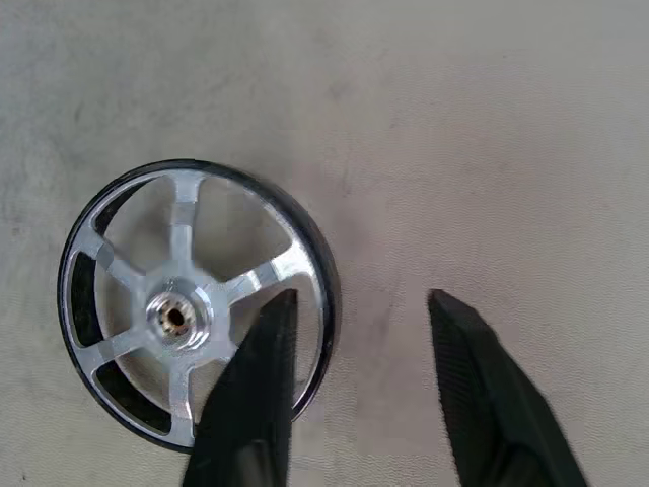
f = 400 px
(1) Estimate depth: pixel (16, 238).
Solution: About 0.142 meters.
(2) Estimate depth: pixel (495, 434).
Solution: About 0.062 meters.
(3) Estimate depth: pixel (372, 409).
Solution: About 0.119 meters.
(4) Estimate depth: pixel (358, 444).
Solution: About 0.118 meters.
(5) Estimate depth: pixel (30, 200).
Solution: About 0.143 meters.
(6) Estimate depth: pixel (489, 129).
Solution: About 0.127 meters.
